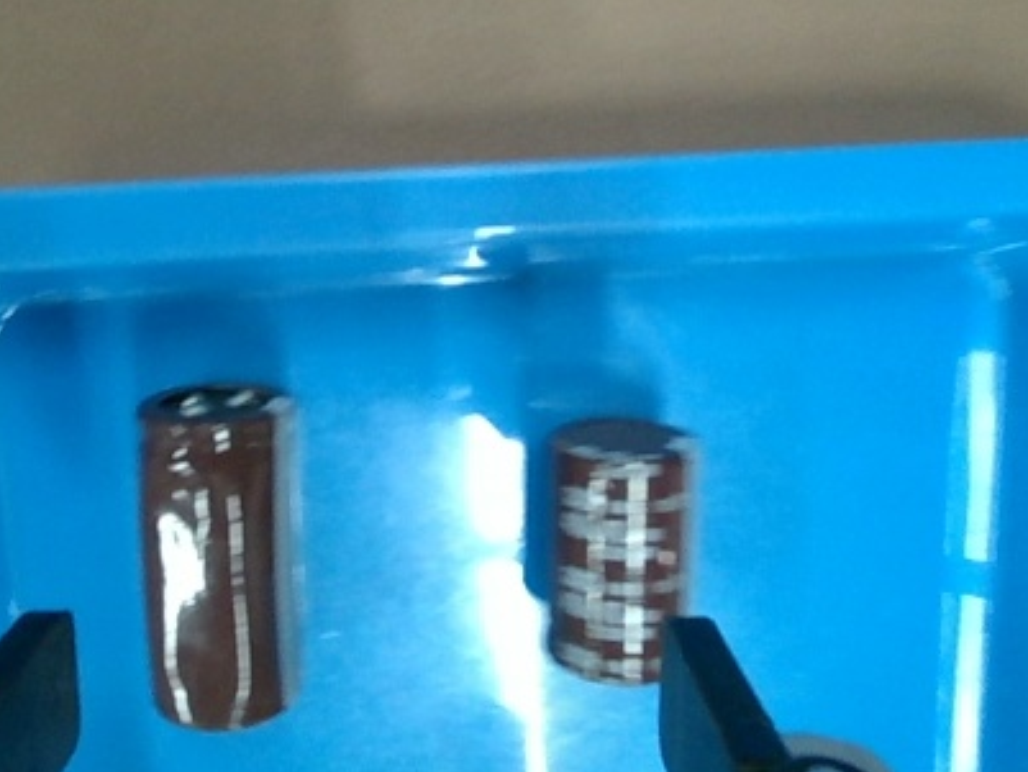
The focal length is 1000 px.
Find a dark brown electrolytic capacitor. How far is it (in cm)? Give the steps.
Location: (214, 503)
Endpoints: (147, 556), (288, 556)
Apparent span = 288 - 147 = 141 px
Real span ~ 2.6 cm
Depth = focal length * real span / apparent span = 1000 * 2.6 / 141 = 18.4 cm
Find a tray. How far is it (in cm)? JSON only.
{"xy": [931, 355], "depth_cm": 21.4}
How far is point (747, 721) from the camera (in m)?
0.12
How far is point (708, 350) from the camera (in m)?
0.21
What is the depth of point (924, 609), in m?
0.22
